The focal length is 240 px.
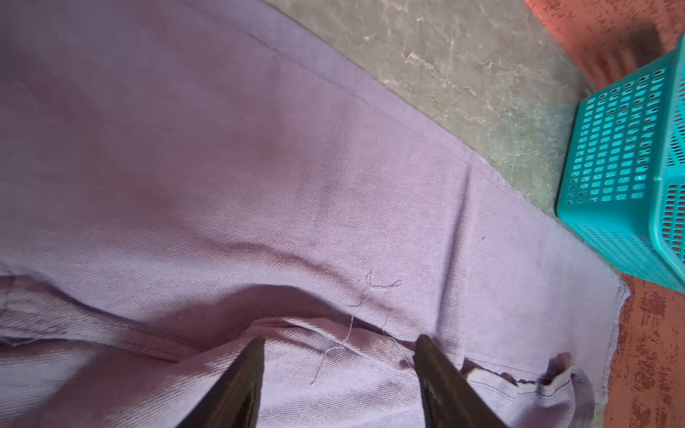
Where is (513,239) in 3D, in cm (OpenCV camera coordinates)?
(23.1, 3.3, 31.9)

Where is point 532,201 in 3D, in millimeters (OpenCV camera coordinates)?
(275, -14, 343)

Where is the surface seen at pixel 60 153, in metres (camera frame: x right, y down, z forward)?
(-0.152, -0.030, 0.130)

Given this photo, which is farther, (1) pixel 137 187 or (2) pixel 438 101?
(2) pixel 438 101

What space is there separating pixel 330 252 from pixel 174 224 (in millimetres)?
111

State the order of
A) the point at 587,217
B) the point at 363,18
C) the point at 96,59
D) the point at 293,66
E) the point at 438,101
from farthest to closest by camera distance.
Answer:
the point at 587,217 → the point at 438,101 → the point at 363,18 → the point at 293,66 → the point at 96,59

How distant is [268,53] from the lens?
0.585 ft

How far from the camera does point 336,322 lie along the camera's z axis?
195 millimetres

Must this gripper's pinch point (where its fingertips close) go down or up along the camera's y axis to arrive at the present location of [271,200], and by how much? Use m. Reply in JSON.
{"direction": "up", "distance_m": 0.059}

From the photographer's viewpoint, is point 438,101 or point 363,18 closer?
point 363,18

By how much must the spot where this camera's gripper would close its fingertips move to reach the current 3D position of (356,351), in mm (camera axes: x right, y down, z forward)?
(14, 50, 91)

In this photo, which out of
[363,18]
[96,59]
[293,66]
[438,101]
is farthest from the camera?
[438,101]

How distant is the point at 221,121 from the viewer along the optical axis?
0.540 feet

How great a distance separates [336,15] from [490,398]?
42.9 cm

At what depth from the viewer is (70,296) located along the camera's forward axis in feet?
0.43

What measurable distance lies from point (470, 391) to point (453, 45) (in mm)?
310

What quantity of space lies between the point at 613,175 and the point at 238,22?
45.9 cm

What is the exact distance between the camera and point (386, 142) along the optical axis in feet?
0.74

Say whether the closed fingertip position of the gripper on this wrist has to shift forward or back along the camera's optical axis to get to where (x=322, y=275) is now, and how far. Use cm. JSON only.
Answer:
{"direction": "forward", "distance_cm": 10.2}

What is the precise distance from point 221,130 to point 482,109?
0.29 m

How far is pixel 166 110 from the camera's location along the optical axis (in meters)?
0.15

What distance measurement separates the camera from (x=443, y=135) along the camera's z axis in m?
0.26

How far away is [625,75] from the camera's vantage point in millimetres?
421

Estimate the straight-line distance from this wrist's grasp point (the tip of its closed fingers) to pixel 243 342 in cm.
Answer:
7.8

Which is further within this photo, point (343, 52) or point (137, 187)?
point (343, 52)

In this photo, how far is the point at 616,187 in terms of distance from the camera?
0.30 metres

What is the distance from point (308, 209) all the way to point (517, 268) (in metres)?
0.31
